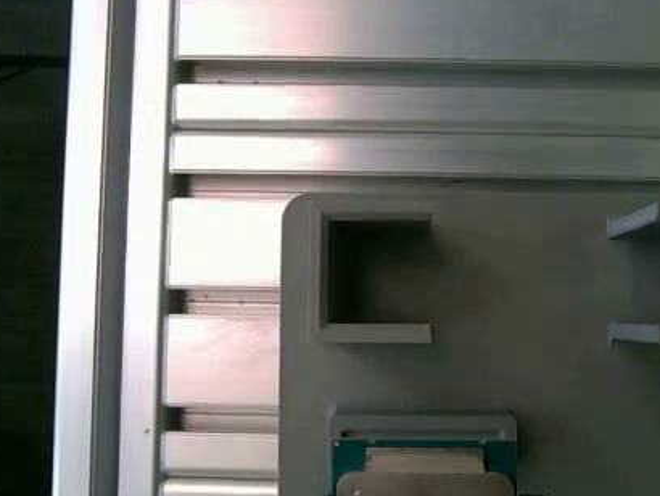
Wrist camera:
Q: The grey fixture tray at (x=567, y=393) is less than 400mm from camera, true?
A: Yes.
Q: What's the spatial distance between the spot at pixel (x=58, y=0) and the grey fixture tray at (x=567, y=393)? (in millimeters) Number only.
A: 1203
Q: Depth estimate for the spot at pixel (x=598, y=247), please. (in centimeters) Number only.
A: 20
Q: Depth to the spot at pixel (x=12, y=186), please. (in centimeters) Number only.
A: 113
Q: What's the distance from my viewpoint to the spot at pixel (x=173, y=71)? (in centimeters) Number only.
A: 23
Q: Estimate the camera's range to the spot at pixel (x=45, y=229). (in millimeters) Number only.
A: 1117
